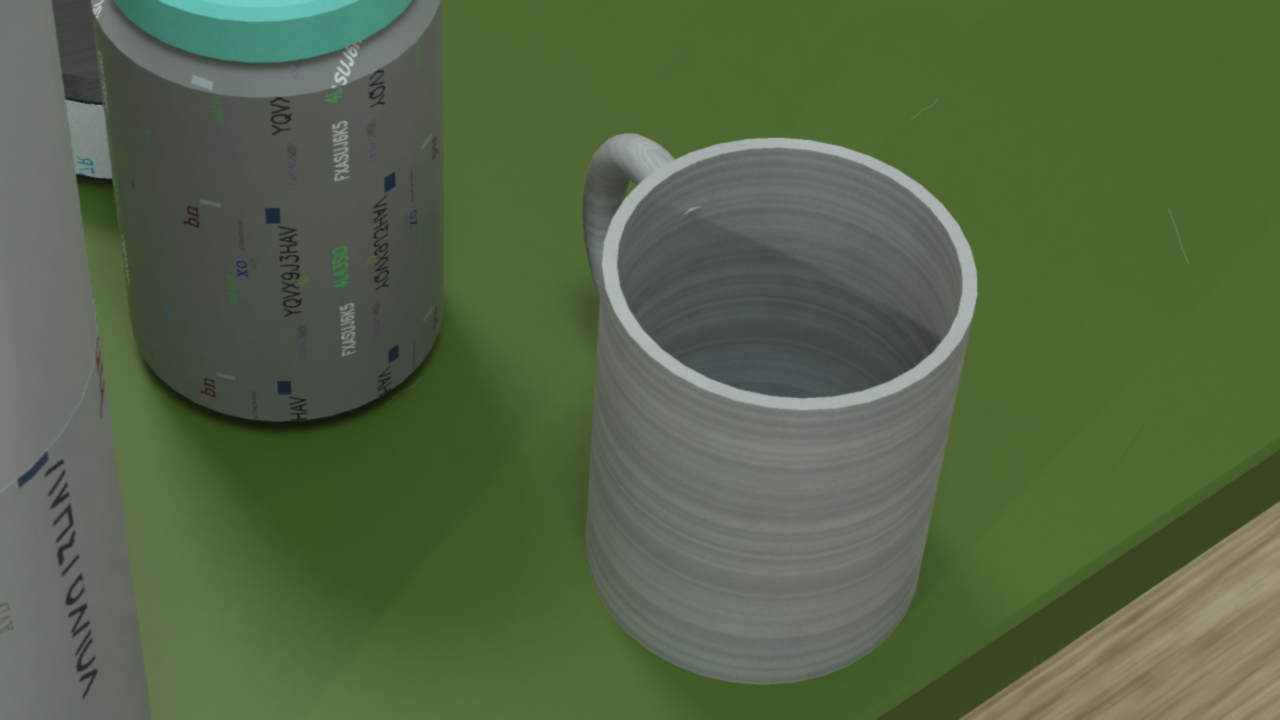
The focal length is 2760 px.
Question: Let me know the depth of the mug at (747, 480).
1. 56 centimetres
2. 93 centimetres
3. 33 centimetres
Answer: 1. 56 centimetres

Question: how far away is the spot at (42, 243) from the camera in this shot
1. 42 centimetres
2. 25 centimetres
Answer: 1. 42 centimetres

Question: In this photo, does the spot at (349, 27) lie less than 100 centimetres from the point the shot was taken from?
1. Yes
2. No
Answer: 1. Yes

